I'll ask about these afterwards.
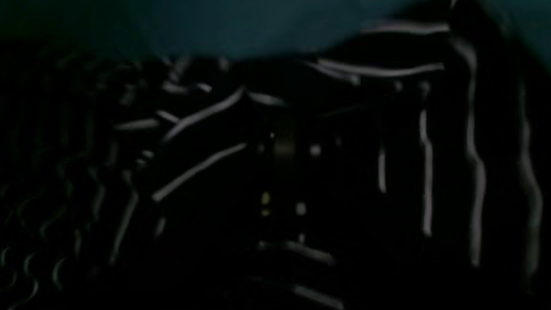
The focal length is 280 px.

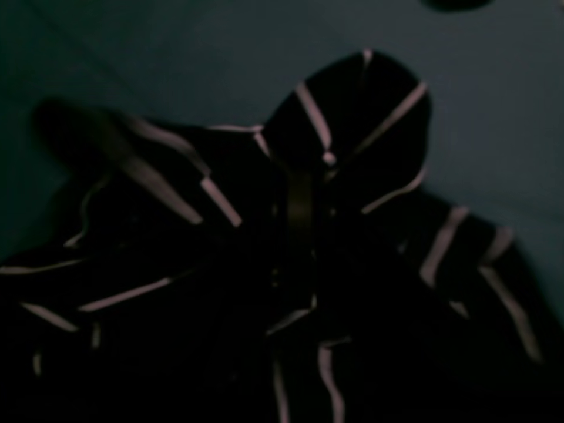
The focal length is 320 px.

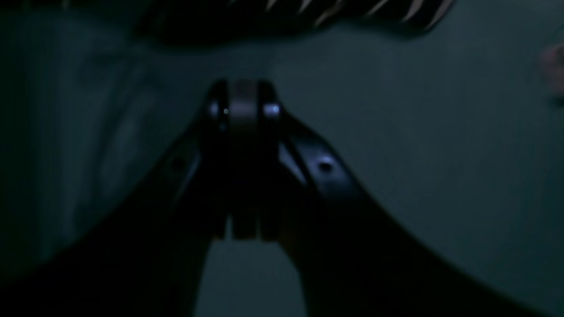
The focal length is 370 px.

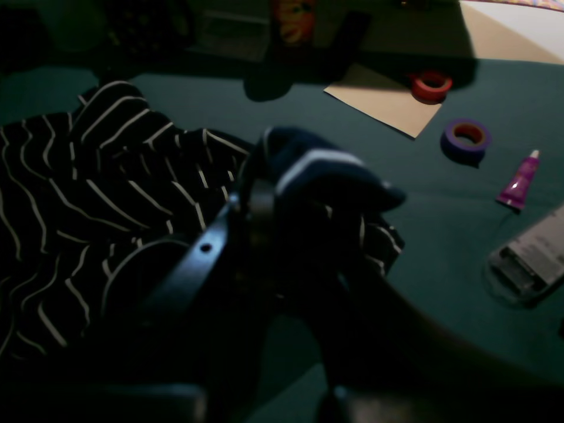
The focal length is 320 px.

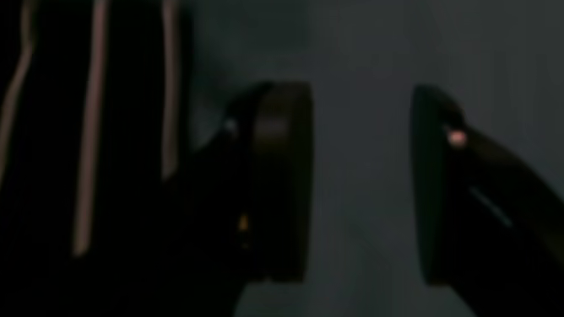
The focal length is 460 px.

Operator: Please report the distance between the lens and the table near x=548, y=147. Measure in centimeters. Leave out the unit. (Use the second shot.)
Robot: 18.4
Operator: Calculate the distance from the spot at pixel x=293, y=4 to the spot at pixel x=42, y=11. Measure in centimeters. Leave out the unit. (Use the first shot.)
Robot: 22.9
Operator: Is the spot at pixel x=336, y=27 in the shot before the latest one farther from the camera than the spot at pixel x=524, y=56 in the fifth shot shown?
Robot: yes
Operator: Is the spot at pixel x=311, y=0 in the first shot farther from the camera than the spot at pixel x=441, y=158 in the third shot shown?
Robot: no
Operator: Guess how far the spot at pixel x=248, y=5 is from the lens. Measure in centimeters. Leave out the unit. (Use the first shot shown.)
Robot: 20.5
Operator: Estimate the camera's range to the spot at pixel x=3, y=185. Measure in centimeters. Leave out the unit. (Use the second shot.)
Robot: 15.4
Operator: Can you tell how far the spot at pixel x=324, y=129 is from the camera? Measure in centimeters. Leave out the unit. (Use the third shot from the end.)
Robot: 29.0
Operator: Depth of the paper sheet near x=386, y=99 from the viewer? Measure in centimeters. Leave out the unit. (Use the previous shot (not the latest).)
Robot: 43.3
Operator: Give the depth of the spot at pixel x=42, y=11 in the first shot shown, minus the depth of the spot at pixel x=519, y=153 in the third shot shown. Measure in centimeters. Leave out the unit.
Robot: -9.0
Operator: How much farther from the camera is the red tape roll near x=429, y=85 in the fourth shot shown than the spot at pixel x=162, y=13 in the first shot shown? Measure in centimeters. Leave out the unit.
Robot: 22.2
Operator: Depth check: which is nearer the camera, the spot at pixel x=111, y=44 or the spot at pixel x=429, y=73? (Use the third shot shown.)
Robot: spot at pixel x=111, y=44
